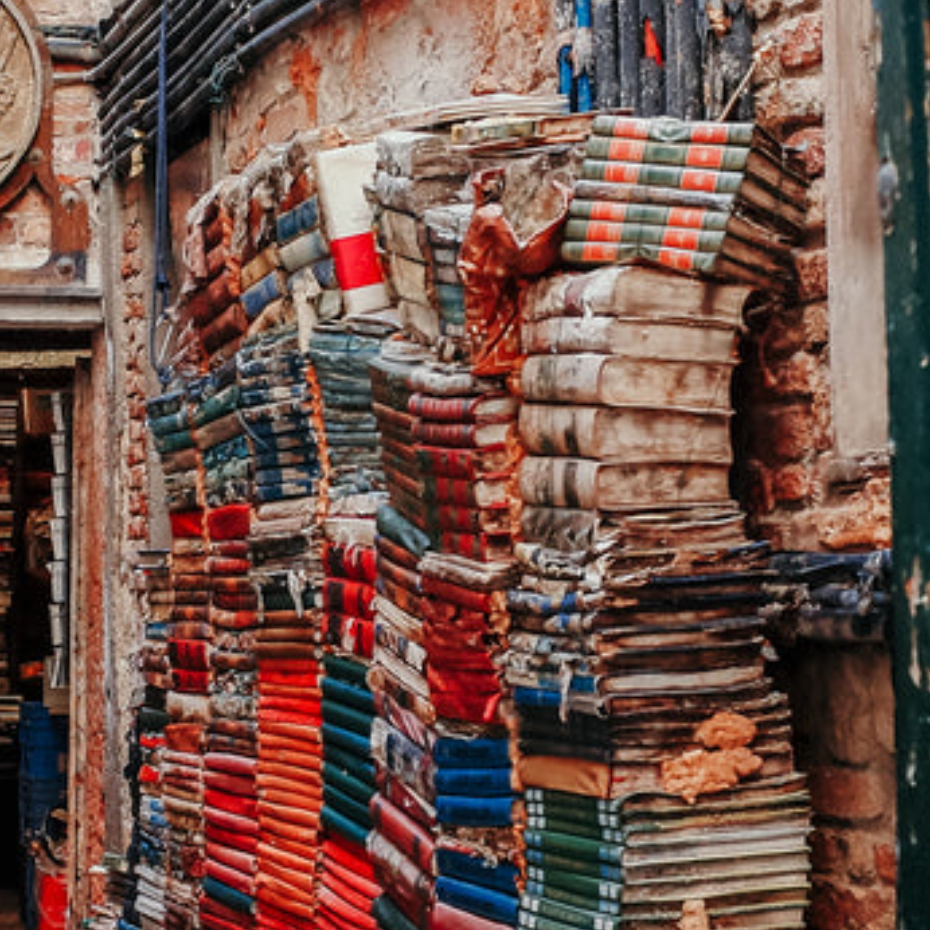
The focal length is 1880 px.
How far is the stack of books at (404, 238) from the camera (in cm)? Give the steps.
Opposite edges: (419, 130), (419, 340)
Real size ≈ 36.9 cm
Size in the image = 340 - 130 = 210 px
Depth = focal length × real size / size in the image = 1880 × 36.9 / 210 = 330.3 cm
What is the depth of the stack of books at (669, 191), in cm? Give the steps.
Opposite edges: (574, 181), (805, 214)
Real size ≈ 34.0 cm
Size in the image = √((805 - 574)² + (214 - 181)²) = 233 px
Depth = focal length × real size / size in the image = 1880 × 34.0 / 233 = 274.3 cm
